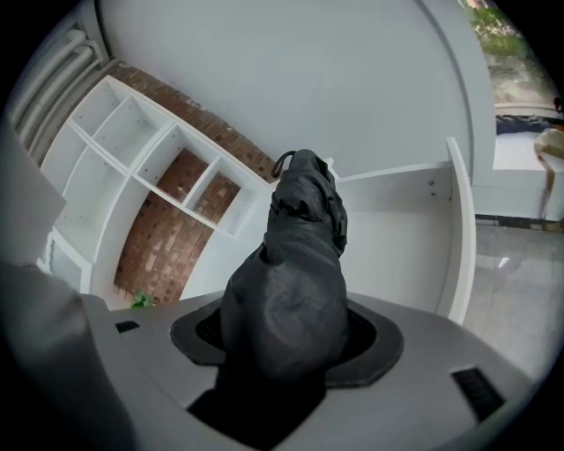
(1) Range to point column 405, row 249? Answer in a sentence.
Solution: From the viewpoint of this photo, point column 405, row 249 is 17.8 cm away.
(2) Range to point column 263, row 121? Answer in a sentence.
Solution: From the viewpoint of this photo, point column 263, row 121 is 64.6 cm away.
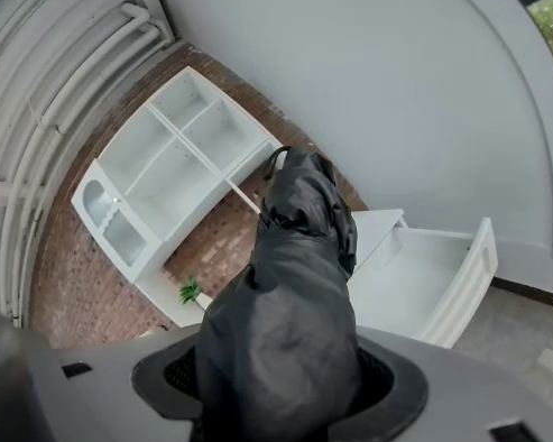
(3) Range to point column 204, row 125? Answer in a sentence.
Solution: From the viewpoint of this photo, point column 204, row 125 is 85.1 cm away.
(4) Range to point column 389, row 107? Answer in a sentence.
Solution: From the viewpoint of this photo, point column 389, row 107 is 52.9 cm away.
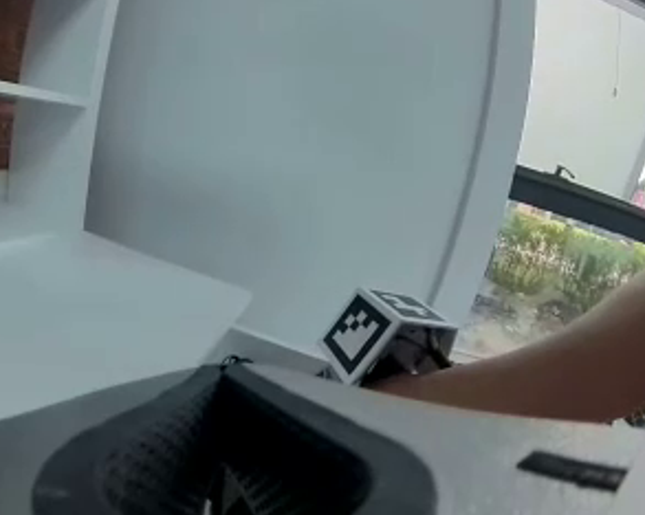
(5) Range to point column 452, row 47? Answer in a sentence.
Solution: From the viewpoint of this photo, point column 452, row 47 is 72.6 cm away.
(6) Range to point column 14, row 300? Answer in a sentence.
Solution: From the viewpoint of this photo, point column 14, row 300 is 29.3 cm away.
